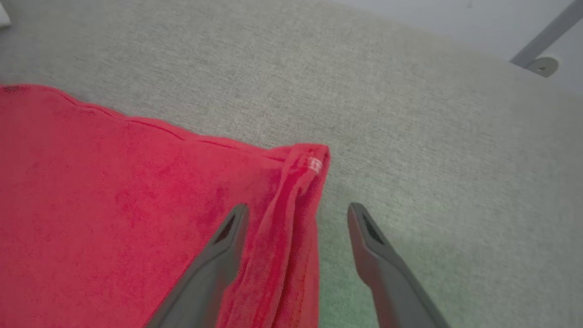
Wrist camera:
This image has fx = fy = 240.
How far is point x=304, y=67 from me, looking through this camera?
around 192 mm
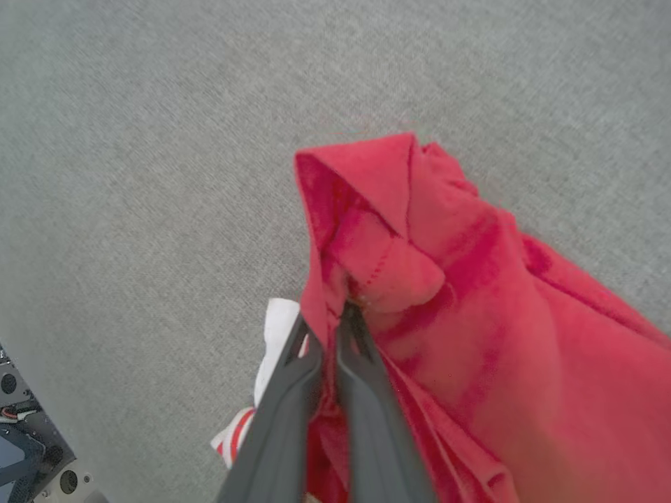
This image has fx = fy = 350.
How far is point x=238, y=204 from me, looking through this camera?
around 153 mm
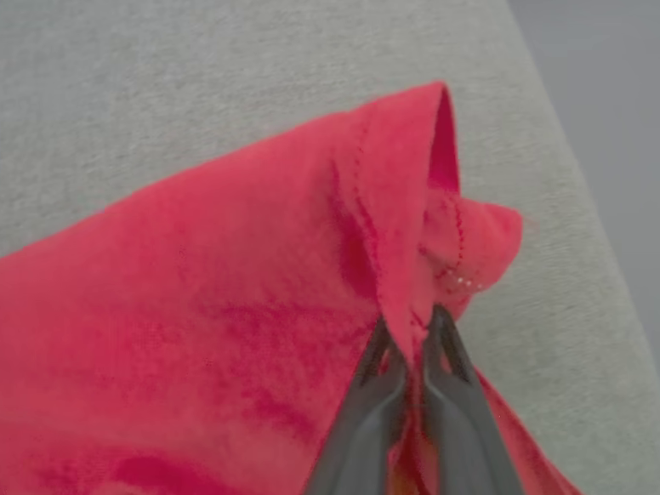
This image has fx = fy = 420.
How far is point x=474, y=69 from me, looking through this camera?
around 254 mm
